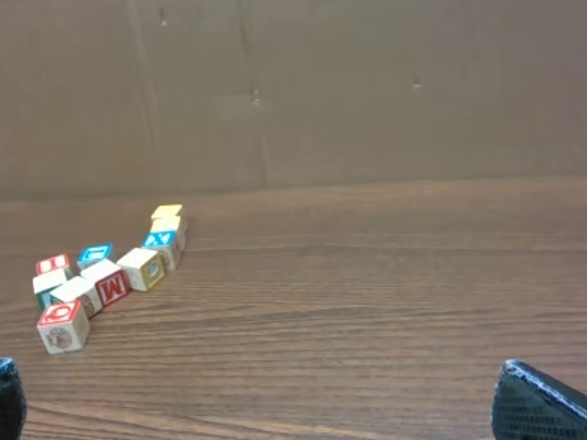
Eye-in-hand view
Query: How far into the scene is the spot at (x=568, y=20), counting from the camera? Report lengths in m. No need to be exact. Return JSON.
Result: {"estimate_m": 0.51}
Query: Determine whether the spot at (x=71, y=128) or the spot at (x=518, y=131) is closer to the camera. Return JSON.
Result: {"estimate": "spot at (x=518, y=131)"}
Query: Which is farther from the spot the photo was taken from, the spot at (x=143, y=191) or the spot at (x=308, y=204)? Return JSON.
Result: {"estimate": "spot at (x=143, y=191)"}
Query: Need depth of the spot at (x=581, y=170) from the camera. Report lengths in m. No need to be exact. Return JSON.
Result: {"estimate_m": 0.57}
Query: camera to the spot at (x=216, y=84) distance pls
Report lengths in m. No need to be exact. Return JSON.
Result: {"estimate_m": 0.60}
